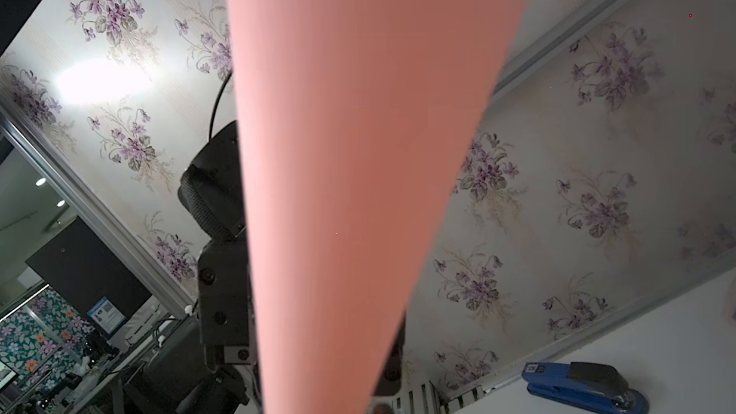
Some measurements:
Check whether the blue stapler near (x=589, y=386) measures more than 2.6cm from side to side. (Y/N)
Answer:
Y
